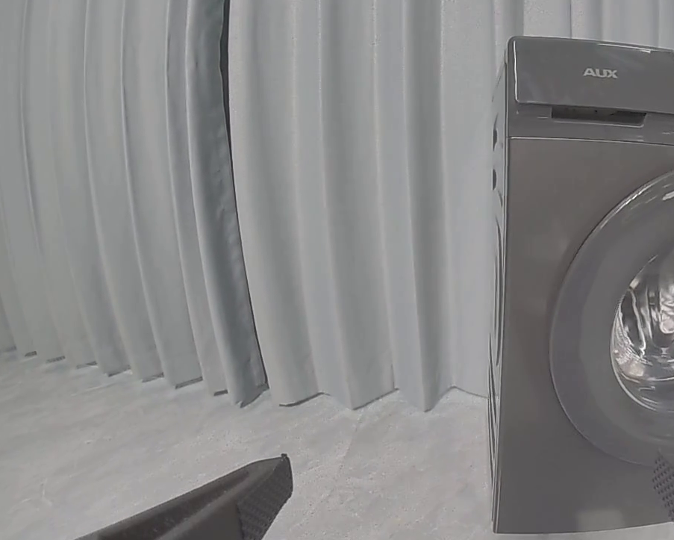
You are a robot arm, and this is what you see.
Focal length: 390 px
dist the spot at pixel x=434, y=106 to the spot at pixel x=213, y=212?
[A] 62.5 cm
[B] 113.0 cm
A
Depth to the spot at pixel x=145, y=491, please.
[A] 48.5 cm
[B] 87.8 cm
B
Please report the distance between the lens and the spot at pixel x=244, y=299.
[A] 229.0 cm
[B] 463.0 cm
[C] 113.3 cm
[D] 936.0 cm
C
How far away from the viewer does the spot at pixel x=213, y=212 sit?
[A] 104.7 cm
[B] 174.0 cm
A
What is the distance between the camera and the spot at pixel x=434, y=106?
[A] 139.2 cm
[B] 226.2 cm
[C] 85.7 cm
C
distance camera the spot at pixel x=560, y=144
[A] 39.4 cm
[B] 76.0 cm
A
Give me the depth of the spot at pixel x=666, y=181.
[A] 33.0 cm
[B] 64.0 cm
A
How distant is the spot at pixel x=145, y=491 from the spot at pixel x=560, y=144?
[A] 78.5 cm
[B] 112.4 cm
B
